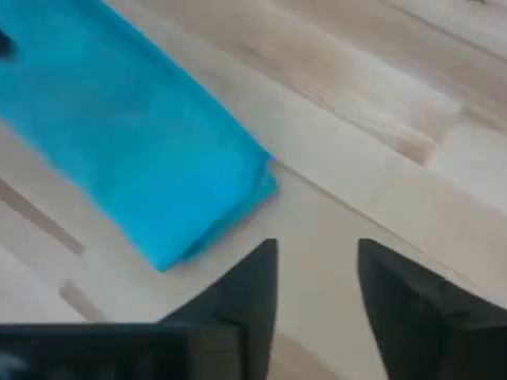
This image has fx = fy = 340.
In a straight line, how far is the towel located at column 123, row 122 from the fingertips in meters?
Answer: 0.204
